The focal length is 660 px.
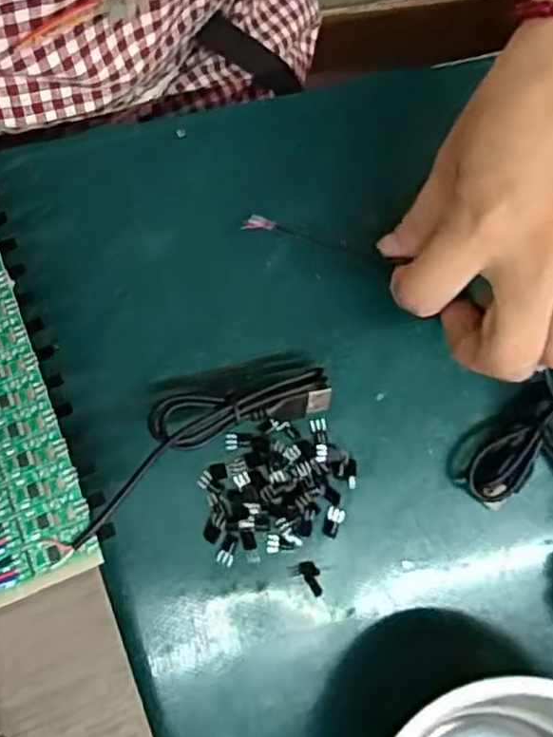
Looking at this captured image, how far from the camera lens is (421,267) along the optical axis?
268 millimetres

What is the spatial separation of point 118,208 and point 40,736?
0.208 meters

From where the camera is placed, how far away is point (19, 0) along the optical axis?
20.8 centimetres

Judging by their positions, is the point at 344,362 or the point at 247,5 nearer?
the point at 344,362

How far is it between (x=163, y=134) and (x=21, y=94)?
7.2cm

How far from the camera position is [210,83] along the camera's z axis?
1.271 ft

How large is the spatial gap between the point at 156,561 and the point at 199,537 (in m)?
0.021

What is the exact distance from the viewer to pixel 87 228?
301 mm

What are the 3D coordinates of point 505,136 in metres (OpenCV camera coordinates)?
(0.083, -0.086, 0.241)

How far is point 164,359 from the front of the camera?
307 mm

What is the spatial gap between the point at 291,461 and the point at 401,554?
6.2 centimetres

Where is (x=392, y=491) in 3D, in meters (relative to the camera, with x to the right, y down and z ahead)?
(0.049, 0.049, 0.328)

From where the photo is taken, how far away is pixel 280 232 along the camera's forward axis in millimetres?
316

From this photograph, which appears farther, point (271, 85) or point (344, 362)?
point (271, 85)

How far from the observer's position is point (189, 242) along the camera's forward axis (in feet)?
0.999

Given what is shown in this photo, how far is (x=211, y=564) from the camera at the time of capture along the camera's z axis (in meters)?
0.312

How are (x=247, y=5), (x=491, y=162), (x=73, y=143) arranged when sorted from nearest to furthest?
1. (x=491, y=162)
2. (x=73, y=143)
3. (x=247, y=5)

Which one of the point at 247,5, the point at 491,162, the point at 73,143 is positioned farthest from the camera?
the point at 247,5

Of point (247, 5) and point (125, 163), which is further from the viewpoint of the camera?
point (247, 5)

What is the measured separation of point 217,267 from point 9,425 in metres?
0.114

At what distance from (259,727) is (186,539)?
0.256 ft

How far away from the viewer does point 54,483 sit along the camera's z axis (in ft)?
0.874

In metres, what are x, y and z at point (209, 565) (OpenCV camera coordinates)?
(-0.032, 0.080, 0.313)
